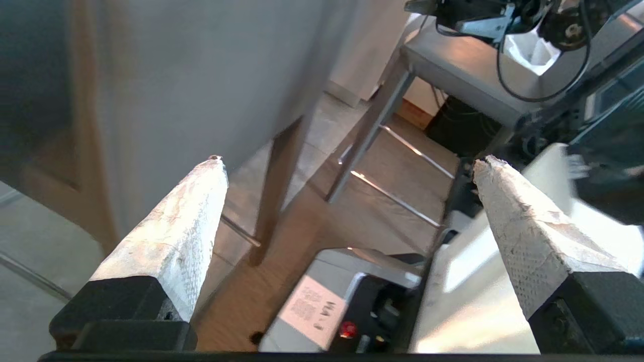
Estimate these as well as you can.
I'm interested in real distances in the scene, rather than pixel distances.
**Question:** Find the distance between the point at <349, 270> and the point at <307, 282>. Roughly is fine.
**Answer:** 10 cm

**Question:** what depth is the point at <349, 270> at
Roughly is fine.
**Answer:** 69 cm

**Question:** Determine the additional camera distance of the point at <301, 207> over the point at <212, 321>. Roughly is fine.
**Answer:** 35 cm

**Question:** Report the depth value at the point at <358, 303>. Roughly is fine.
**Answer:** 65 cm

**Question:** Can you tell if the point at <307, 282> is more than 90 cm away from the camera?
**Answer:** no

